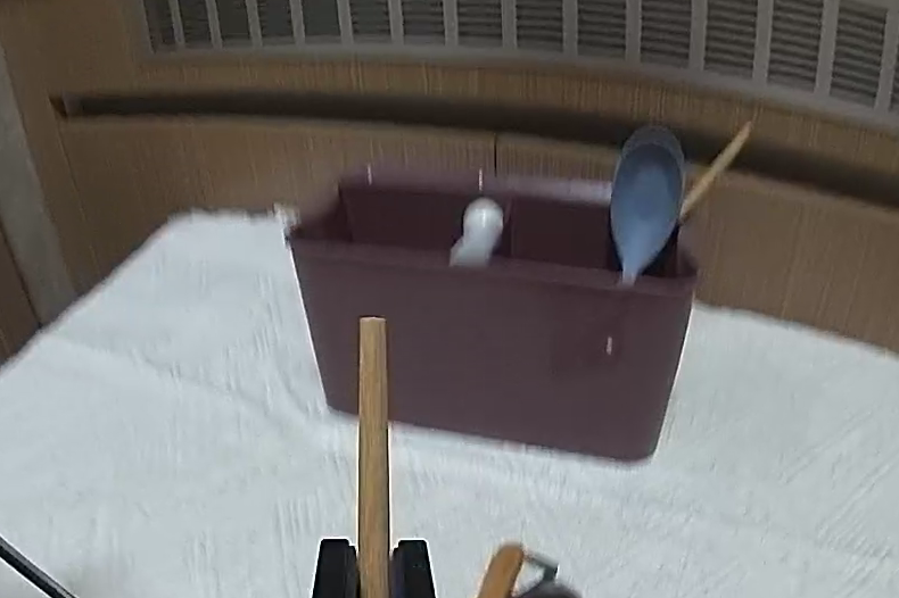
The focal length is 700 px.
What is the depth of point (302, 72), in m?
0.459
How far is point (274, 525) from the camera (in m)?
0.322
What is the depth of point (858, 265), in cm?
34.9
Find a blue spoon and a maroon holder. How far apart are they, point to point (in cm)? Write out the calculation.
Blue spoon: at (650, 167), depth ≈ 29.7 cm
Maroon holder: at (536, 347), depth ≈ 29.8 cm
Offset across the image ≈ 10.2 cm
Depth offset = 29.8 − 29.7 = 0.1 cm
Straight-line distance = √(offset across the image² + depth offset²) = √(10.2² + 0.1²) = 10.2 cm
